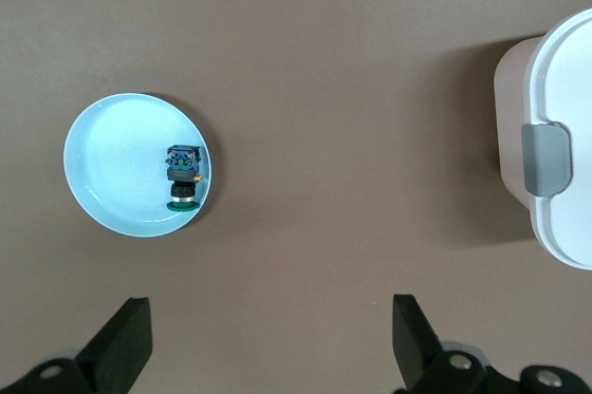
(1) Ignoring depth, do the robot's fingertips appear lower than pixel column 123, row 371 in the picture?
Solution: No.
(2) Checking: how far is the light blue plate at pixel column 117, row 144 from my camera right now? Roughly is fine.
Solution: It's about 52 centimeters away.
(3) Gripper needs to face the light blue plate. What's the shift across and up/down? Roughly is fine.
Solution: Shift 22 centimeters to the left and 4 centimeters up.
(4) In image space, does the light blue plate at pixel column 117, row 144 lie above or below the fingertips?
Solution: The light blue plate at pixel column 117, row 144 appears above the fingertips in the picture.
